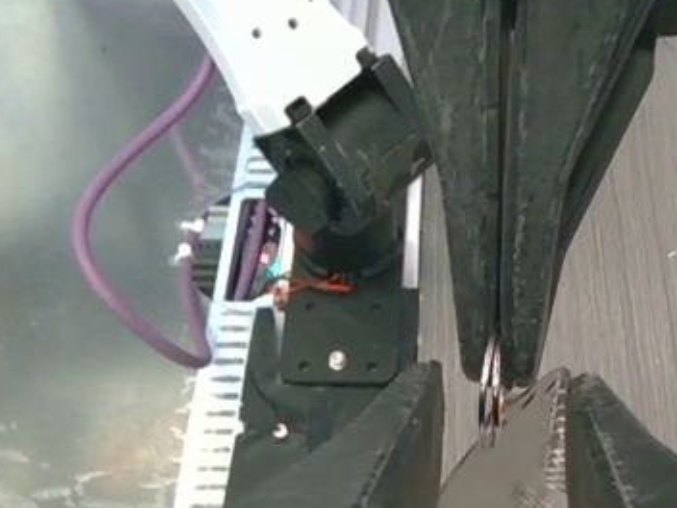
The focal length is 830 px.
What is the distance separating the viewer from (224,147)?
612mm

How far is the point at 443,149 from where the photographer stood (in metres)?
0.134

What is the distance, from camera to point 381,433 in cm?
11.1

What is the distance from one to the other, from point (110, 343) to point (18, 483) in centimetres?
9.1

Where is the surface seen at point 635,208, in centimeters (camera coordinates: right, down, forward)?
(20.4, -3.2, 54.9)

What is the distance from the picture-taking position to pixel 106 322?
1.781ft

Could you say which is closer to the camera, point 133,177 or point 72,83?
point 133,177

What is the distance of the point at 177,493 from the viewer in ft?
1.568

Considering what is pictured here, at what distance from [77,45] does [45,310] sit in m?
0.230

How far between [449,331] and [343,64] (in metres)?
0.181

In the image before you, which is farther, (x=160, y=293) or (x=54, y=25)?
(x=54, y=25)

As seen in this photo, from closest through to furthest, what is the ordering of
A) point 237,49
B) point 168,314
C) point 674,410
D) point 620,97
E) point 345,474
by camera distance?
1. point 345,474
2. point 620,97
3. point 237,49
4. point 674,410
5. point 168,314

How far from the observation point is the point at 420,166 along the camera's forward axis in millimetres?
450

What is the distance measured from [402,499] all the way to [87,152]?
56.0 cm

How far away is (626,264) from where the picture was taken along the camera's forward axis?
0.526 m

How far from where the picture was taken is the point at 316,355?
19.89 inches

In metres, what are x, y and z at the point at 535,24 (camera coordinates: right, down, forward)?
(0.029, -0.034, 0.121)

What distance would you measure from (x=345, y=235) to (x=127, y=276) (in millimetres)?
154

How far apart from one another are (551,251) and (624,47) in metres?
0.037

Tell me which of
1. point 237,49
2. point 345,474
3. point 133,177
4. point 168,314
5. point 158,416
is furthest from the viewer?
point 133,177

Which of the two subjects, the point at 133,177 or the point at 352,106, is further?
the point at 133,177

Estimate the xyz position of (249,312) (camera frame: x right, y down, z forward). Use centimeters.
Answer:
(-5.2, 3.7, 53.7)

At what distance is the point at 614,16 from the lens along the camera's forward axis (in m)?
0.119
